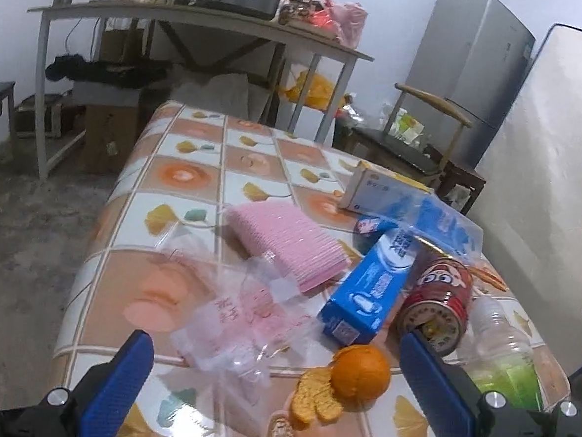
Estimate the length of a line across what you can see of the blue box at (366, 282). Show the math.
Real size ≈ 4.6 cm
Edges: (351, 271), (394, 303)
Size in pixels = √((394 - 351)² + (303 - 271)²) = 54 px
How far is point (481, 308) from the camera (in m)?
0.255
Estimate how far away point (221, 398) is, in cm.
16.8
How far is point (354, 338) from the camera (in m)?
0.219
